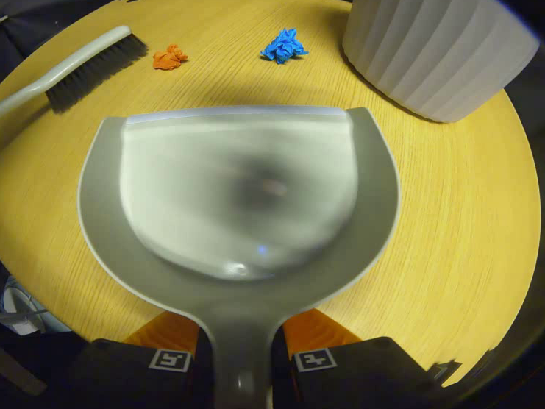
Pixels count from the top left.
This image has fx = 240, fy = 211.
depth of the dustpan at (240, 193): Close to 158 mm.
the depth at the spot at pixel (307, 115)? 163 mm, roughly.
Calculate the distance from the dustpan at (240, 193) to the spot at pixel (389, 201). My estimate is 98 mm.
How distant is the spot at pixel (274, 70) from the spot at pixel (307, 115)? Around 89 mm, point to point.
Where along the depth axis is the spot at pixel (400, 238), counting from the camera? The spot at pixel (400, 238) sits about 167 mm away.
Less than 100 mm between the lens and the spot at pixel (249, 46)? no
